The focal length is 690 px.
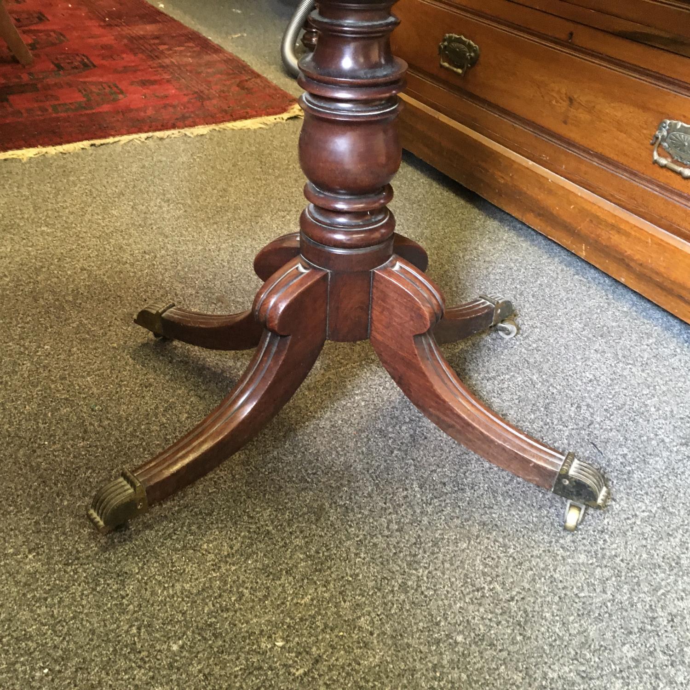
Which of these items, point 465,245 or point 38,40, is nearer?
point 465,245

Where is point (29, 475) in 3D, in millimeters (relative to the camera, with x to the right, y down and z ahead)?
(-353, 146, 770)

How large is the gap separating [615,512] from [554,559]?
108mm

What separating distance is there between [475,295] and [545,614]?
0.58 meters

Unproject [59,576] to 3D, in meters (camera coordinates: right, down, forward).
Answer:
(-0.28, 0.22, 0.67)

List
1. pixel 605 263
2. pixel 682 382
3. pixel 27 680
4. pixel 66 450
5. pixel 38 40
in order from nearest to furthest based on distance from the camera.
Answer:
pixel 27 680
pixel 66 450
pixel 682 382
pixel 605 263
pixel 38 40

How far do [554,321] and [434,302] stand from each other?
0.43m

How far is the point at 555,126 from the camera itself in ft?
3.79

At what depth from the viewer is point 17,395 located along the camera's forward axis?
875mm

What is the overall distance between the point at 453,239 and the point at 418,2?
1.56ft

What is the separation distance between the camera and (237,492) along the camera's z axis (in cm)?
76

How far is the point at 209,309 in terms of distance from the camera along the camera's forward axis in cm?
107

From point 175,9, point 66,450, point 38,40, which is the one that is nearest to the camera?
point 66,450

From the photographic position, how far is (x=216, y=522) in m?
0.73

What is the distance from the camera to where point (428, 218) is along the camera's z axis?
1.35 meters

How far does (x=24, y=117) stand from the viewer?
1642 mm

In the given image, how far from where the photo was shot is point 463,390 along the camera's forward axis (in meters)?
0.76

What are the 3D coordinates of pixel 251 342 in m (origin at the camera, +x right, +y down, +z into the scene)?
(-0.12, 0.00, 0.86)

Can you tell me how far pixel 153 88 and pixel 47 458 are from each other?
135cm

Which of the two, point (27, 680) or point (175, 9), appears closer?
point (27, 680)

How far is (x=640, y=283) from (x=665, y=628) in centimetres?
60

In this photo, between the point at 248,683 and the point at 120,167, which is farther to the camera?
the point at 120,167

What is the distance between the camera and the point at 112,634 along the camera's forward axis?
622mm
